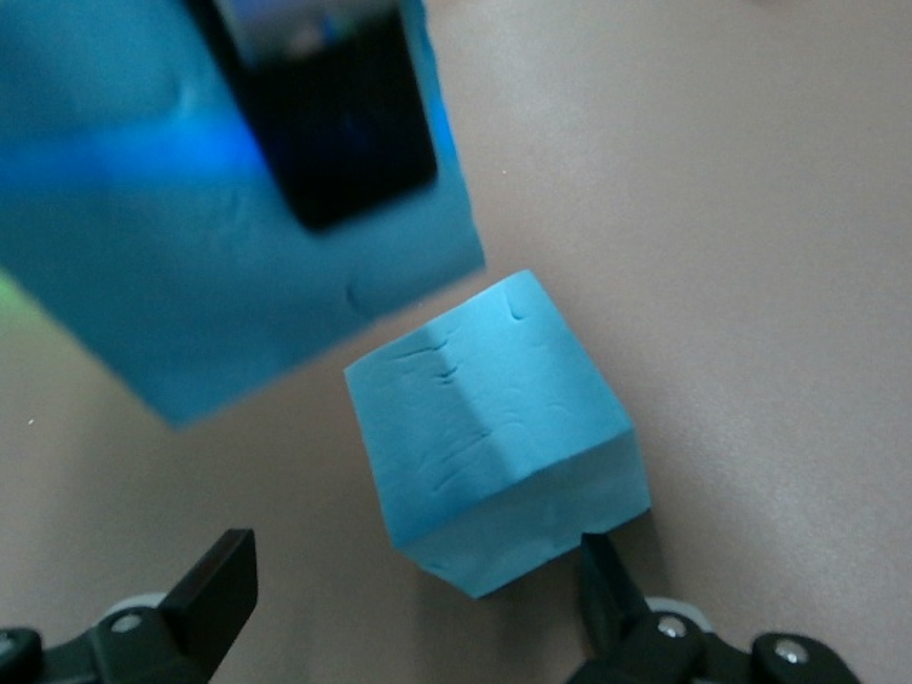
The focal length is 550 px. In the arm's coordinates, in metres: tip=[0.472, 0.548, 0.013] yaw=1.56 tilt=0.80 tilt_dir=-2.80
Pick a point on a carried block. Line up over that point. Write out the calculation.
Carried block: pixel (214, 200)
Going straight down, the gripper lands at: (423, 544)
Offset right in the picture ~ -0.002 m
Offset up in the picture ~ 0.039 m
Picture right, in the arm's axes = (cos(yaw), sin(yaw)) = (cos(1.56), sin(1.56)) = (0.011, 1.000)
Picture up, in the arm's axes = (-sin(yaw), cos(yaw)) = (-1.000, 0.011)
Move = offset right * picture right + offset up * picture up = -0.002 * (0.011, 1.000) + 0.039 * (-1.000, 0.011) = (-0.039, -0.002) m
Goal = tip + move = (0.472, 0.548) + (-0.039, -0.002) = (0.433, 0.546) m
Distance to move = sqrt((-0.039)**2 + (-0.002)**2) = 0.039 m
Lined up before the move (within 0.02 m)? 0.039 >= 0.02, so no
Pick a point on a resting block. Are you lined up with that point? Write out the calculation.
Resting block: pixel (492, 428)
Going straight down, the gripper lands at: (423, 544)
Offset right in the picture ~ 0.034 m
Offset up in the picture ~ 0.014 m
Picture right, in the arm's axes = (cos(yaw), sin(yaw)) = (cos(1.56), sin(1.56)) = (0.011, 1.000)
Picture up, in the arm's axes = (-sin(yaw), cos(yaw)) = (-1.000, 0.011)
Move = offset right * picture right + offset up * picture up = 0.034 * (0.011, 1.000) + 0.014 * (-1.000, 0.011) = (-0.014, 0.034) m
Goal = tip + move = (0.472, 0.548) + (-0.014, 0.034) = (0.458, 0.582) m
Distance to move = sqrt((-0.014)**2 + 0.034**2) = 0.037 m
Lined up (within 0.02 m)? 0.037 >= 0.02, so no
